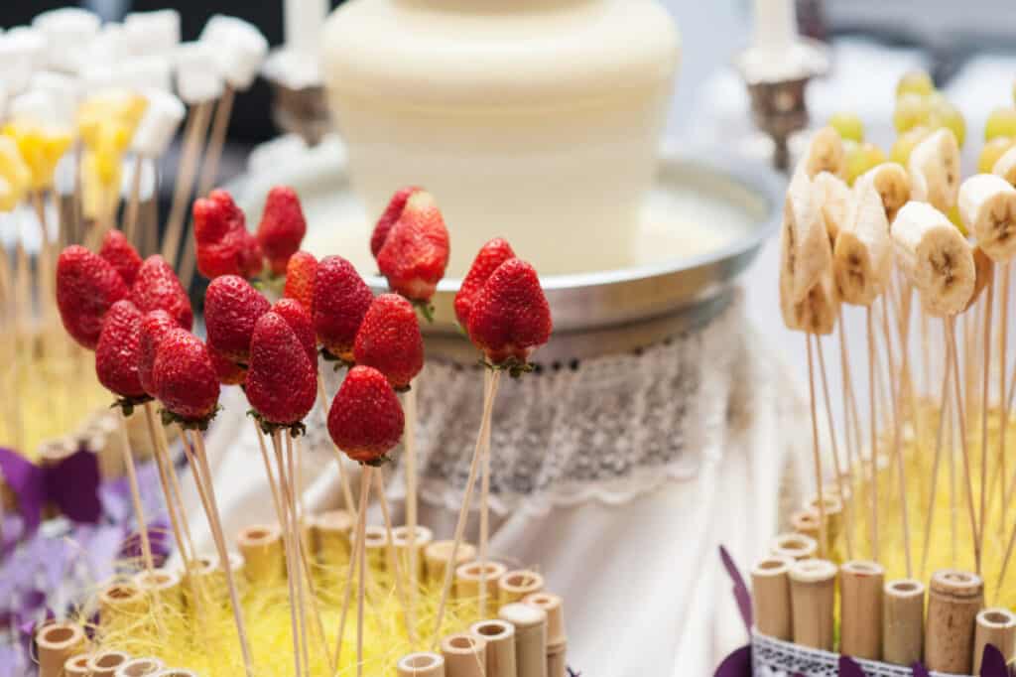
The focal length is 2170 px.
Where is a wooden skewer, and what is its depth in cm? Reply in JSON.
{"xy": [465, 501], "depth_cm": 77.7}
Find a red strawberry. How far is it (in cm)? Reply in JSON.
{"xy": [280, 373], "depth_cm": 70.0}
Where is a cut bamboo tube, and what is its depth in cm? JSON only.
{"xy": [952, 620], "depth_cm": 80.0}
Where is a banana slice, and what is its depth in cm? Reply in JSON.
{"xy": [803, 241], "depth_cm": 77.4}
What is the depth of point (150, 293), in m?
0.766
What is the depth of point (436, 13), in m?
0.962
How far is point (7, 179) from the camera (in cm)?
91.7
